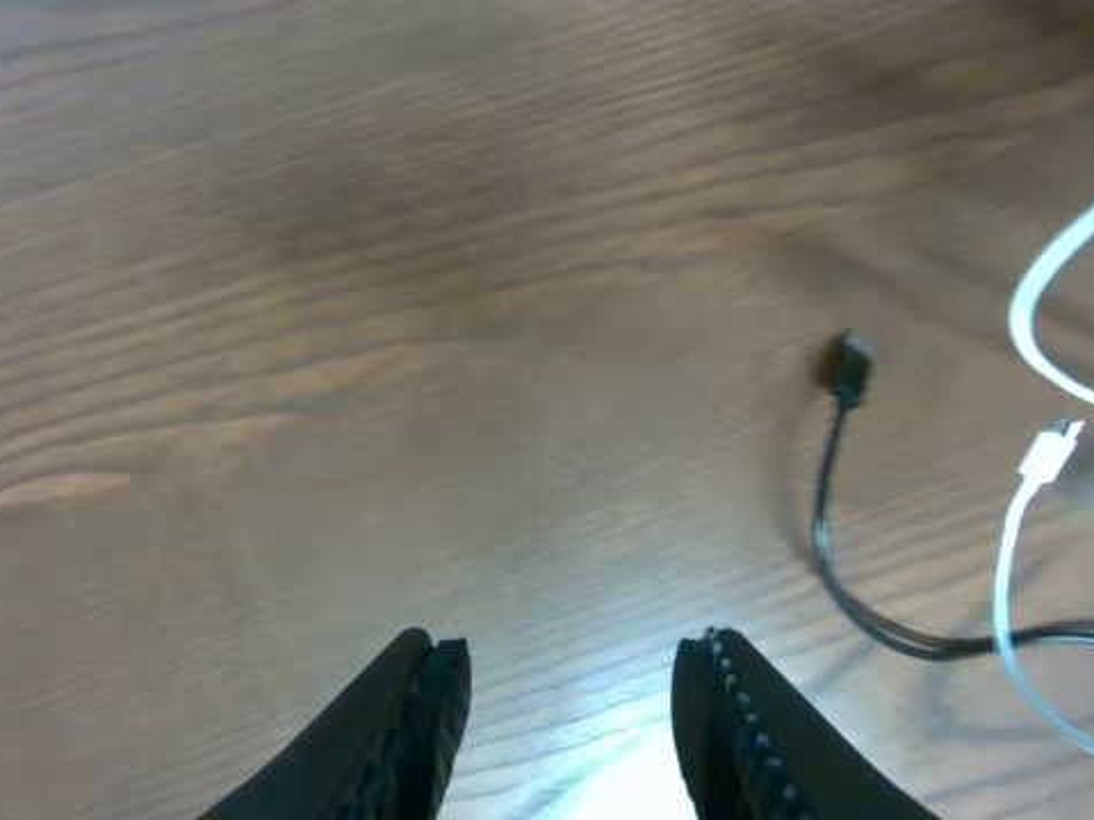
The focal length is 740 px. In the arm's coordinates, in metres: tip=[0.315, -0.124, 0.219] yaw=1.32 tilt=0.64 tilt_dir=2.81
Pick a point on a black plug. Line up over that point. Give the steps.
Black plug: pixel (848, 356)
Spot straight below the gripper: (539, 583)
Gap right in the image ≈ 0.137 m
Gap up in the image ≈ 0.101 m
Image right, in the arm's axes = (cos(yaw), sin(yaw)) = (cos(1.32), sin(1.32)) = (0.248, 0.969)
Image up, in the arm's axes = (-sin(yaw), cos(yaw)) = (-0.969, 0.248)
Move = gap right × image right + gap up × image up = 0.137 × (0.248, 0.969) + 0.101 × (-0.969, 0.248) = (-0.064, 0.158) m
Goal = tip + move = (0.315, -0.124) + (-0.064, 0.158) = (0.251, 0.034) m
Length of the move = √((-0.064)² + 0.158²) = 0.170 m
Lined up already (within 0.02 m)? 0.170 ≥ 0.02, so no
